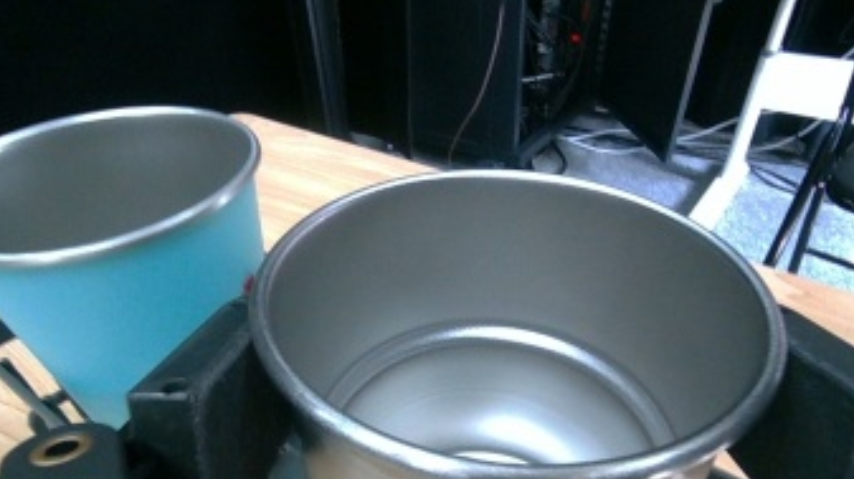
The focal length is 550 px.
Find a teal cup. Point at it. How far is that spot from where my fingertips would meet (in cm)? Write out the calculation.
Where the fingertips would meet: pixel (486, 328), depth ≈ 11.2 cm
Teal cup: pixel (89, 219), depth ≈ 18.3 cm
Ahead = object depth - fingertip depth = 18.3 - 11.2 = 7.1 cm
Right of the fingertips ≈ -12.7 cm
Down from the fingertips ≈ -3.2 cm
Distance = √(ahead² + right² + down²) = √(7.1² + (-12.7)² + (-3.2)²) = 14.9 cm
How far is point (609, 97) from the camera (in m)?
1.945
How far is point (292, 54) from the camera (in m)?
1.439
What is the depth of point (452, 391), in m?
0.130
